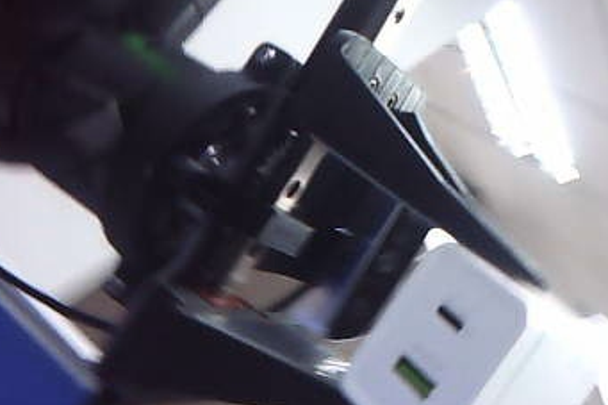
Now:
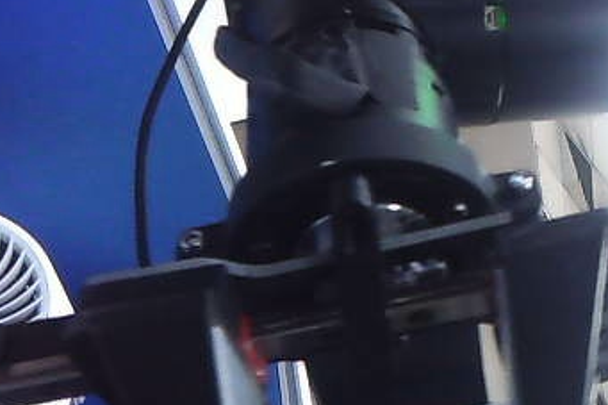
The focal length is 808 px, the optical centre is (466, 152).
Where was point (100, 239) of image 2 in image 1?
out of view
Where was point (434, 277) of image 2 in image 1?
moved
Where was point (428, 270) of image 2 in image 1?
moved
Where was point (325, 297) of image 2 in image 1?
moved
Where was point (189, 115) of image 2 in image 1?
out of view
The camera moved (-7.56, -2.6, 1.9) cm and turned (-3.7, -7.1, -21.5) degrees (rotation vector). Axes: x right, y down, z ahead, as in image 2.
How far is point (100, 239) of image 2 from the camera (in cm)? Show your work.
Same point in image 1: out of view, so can't triangulate
Depth by eye ≈ 74.1 cm
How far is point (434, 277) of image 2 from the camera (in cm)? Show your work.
Same point in image 1: it moved, so can't triangulate
Depth by eye ≈ 18.8 cm
